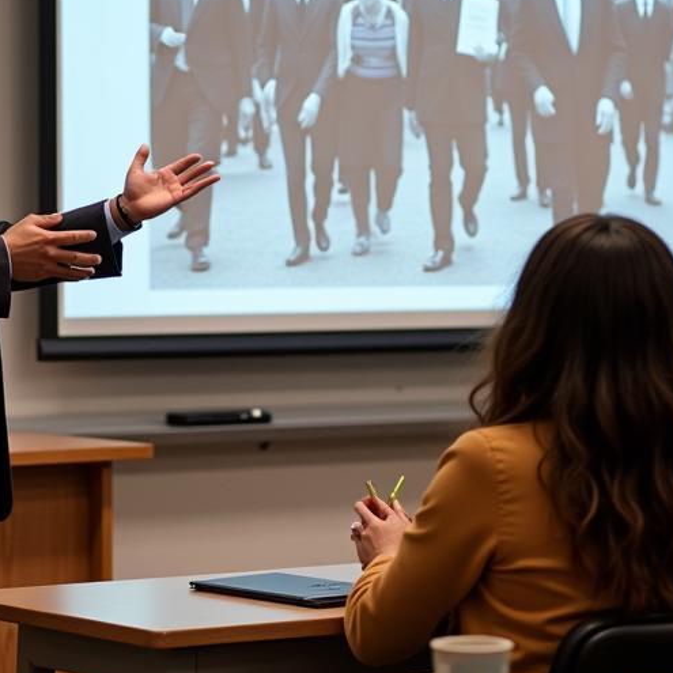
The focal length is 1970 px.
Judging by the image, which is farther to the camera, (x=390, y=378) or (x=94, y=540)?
(x=390, y=378)

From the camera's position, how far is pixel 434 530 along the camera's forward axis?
7.41 ft

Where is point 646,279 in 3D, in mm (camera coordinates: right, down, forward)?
(361, -67, 2304)

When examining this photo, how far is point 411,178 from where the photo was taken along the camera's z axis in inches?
208

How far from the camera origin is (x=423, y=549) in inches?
89.4

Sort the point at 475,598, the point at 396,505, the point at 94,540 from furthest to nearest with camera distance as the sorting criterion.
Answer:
the point at 94,540 > the point at 396,505 > the point at 475,598

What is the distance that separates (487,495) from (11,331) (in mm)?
2682

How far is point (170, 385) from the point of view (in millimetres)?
4981

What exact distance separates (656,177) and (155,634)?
3.54 metres

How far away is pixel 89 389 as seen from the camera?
487cm

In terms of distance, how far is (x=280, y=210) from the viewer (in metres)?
5.11

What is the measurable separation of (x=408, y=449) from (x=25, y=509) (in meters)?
1.36

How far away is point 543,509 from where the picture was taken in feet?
7.47

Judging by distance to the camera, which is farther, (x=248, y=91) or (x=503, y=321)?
(x=248, y=91)

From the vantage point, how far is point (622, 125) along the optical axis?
18.4 feet

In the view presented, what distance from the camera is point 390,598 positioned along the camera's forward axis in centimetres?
232

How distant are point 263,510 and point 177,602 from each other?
2.39 meters

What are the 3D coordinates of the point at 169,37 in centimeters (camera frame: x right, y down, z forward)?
(-42, -74, 489)

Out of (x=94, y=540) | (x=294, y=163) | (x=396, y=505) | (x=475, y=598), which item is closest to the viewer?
(x=475, y=598)

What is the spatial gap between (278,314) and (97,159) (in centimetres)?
65

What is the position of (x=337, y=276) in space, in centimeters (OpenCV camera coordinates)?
(0, -16, 517)

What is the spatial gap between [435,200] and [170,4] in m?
0.93

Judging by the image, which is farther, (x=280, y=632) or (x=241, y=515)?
(x=241, y=515)
